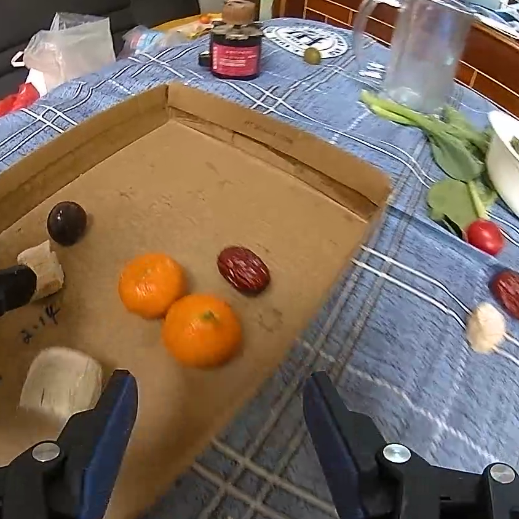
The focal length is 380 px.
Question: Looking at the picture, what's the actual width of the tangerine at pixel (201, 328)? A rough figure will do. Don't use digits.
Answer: four centimetres

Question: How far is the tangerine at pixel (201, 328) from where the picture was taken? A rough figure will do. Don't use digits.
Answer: seventeen centimetres

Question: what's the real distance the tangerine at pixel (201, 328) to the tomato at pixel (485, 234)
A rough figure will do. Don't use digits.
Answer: twenty-two centimetres

